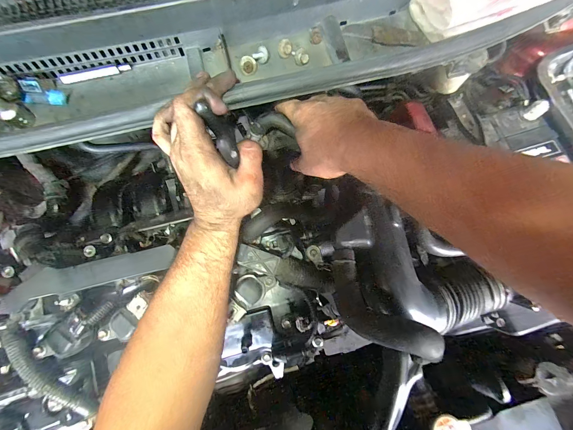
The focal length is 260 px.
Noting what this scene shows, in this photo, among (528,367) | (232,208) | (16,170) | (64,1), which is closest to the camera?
(232,208)

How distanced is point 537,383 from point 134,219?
0.689m

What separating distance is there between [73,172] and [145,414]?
1.974ft

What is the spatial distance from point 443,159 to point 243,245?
22.0cm

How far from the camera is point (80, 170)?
0.611 metres

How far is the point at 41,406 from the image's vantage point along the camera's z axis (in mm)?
328

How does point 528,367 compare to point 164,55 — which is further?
point 528,367

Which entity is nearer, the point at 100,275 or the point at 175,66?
the point at 175,66

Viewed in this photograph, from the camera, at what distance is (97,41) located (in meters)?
0.267

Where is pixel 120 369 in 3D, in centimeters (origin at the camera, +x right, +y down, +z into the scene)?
(-14.5, 13.4, 22.4)

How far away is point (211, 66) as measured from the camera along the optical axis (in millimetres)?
285

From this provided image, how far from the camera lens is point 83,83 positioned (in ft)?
0.942

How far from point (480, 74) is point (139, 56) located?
1.826 ft

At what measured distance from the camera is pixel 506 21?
10.93 inches

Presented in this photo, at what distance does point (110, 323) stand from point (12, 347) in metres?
0.096

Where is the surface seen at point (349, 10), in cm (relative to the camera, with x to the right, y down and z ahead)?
(7.3, -23.9, 30.0)

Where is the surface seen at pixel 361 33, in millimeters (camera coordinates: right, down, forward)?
(90, -218, 308)

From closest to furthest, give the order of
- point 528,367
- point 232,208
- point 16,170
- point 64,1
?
point 232,208, point 64,1, point 528,367, point 16,170

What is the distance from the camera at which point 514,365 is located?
0.386m

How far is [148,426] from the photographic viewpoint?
8.04 inches

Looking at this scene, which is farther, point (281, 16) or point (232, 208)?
point (281, 16)

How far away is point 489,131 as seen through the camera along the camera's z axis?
1.206 ft
